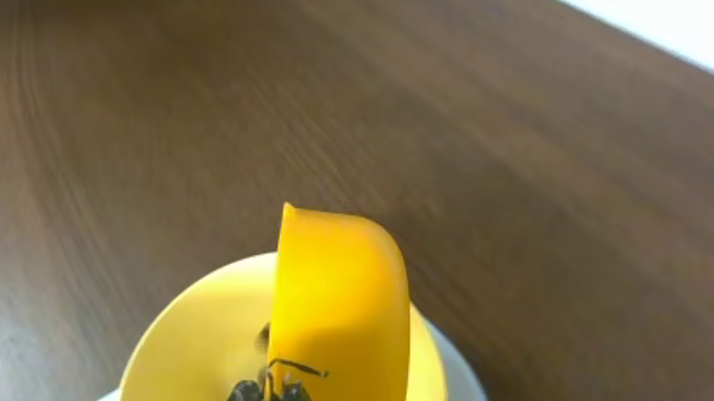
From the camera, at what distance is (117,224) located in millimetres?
372

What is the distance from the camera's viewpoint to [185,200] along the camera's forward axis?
14.95 inches

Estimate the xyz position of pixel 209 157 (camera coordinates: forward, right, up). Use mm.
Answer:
(404, -109, 32)

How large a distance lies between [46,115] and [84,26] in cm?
14.2

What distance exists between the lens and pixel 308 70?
45.5 cm

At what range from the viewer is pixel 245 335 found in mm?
250

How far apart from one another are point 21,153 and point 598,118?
0.43 m

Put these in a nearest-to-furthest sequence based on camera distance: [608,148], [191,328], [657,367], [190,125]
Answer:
[191,328] < [657,367] < [608,148] < [190,125]

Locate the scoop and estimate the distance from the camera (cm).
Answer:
(337, 320), 12.0 cm

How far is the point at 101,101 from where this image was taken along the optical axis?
46.9cm

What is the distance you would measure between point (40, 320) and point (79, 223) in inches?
3.06

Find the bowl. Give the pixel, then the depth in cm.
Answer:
[176, 398], 22.5 cm

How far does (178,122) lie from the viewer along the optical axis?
43.6 centimetres

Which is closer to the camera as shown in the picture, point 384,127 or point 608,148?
point 608,148

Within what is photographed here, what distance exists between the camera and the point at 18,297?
0.34 metres

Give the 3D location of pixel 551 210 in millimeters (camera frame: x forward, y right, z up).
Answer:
(340, 109, -6)

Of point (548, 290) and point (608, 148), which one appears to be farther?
point (608, 148)

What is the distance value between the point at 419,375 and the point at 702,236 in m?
0.20

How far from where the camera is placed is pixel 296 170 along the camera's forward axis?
0.38 m
